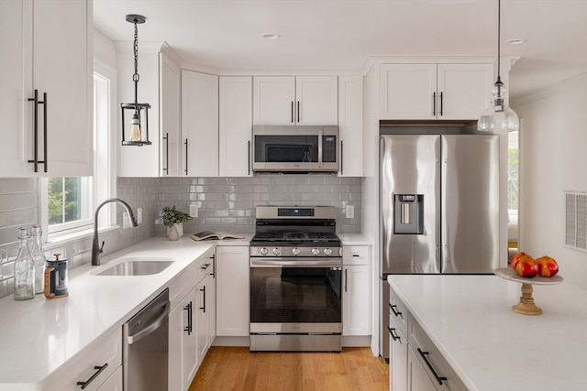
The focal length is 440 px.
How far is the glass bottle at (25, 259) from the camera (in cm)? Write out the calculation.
Edge pixels: (24, 227), (24, 300)
Physical size ≈ 30.7 cm
Size in pixels = 300 - 227 = 73 px
Distance from the camera = focal length · physical size / size in pixels = 440 · 30.7 / 73 = 185.0 cm
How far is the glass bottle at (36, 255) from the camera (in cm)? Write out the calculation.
Edge pixels: (33, 225), (42, 293)
Physical size ≈ 30.5 cm
Size in pixels = √((42 - 33)² + (293 - 225)²) = 69 px
Distance from the camera = focal length · physical size / size in pixels = 440 · 30.5 / 69 = 194.5 cm
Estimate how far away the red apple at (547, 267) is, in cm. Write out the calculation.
Edge pixels: (537, 266), (558, 266)
Physical size ≈ 8.1 cm
Size in pixels = 558 - 537 = 21 px
Distance from the camera = focal length · physical size / size in pixels = 440 · 8.1 / 21 = 169.7 cm
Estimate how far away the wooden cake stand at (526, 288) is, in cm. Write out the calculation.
Edge pixels: (494, 270), (562, 281)
Physical size ≈ 27.3 cm
Size in pixels = √((562 - 494)² + (281 - 270)²) = 69 px
Distance from the camera = focal length · physical size / size in pixels = 440 · 27.3 / 69 = 174.1 cm
